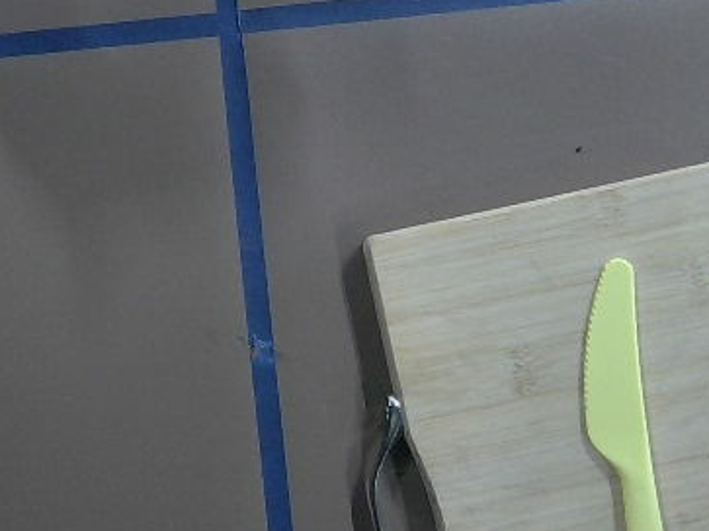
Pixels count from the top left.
Could you estimate how far the spot at pixel (524, 307) is from the camera? -> About 36 centimeters
What's the camera's distance to the spot at pixel (81, 28)? -> About 36 centimeters
Give the depth of the spot at pixel (278, 317) relative to the camera. -> About 37 centimeters
If I'm looking through this camera, how far away is the spot at pixel (442, 496)? -> About 36 centimeters
how far between the spot at pixel (81, 28) and the spot at pixel (442, 496) -> About 24 centimeters
Can you tell how far the spot at pixel (684, 40) is from the camera? -> About 38 centimeters
